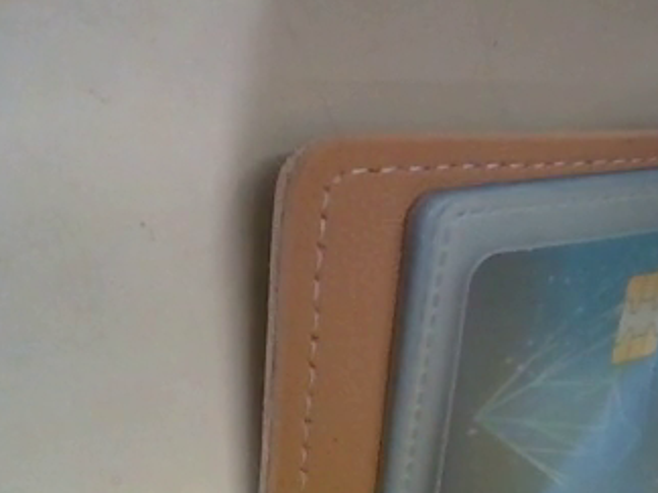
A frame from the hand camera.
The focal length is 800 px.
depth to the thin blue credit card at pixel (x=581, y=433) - 9.2cm
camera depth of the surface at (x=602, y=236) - 8.5cm
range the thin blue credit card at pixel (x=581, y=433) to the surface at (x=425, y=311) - 3.1cm
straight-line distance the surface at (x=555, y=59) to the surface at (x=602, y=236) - 1.9cm
